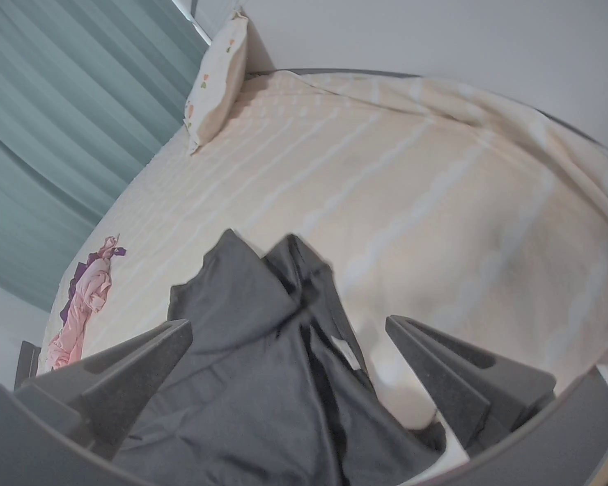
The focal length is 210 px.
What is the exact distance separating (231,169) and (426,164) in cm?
33.4

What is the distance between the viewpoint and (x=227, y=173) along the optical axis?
0.38m

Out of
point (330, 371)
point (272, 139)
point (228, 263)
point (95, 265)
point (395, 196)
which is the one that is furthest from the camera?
point (95, 265)

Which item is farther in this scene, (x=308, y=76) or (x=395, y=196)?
(x=308, y=76)

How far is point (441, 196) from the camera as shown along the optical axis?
174 millimetres

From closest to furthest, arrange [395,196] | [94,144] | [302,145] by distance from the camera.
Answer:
[395,196]
[302,145]
[94,144]

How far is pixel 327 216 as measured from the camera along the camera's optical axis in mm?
226

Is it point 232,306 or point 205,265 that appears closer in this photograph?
point 232,306

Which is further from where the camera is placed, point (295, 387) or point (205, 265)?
point (205, 265)

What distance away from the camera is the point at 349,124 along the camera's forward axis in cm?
29.2

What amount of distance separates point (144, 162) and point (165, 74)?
637mm

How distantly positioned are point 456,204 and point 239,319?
22.4 centimetres

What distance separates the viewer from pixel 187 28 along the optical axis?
0.82 metres

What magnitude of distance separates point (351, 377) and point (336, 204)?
6.42 inches

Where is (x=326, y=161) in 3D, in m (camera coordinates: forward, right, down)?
(0.273, 0.032, -0.108)

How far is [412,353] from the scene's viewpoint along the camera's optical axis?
7.5cm

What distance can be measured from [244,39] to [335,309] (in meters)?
0.67

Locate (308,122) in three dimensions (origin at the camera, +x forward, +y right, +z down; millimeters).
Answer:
(343, 12, -214)

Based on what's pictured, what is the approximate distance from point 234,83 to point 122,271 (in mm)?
608

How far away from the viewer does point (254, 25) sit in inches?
15.07

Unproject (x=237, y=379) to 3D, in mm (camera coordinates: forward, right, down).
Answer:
(179, -59, 130)

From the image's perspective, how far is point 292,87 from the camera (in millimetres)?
440

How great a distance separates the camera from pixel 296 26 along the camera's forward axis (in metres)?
0.31
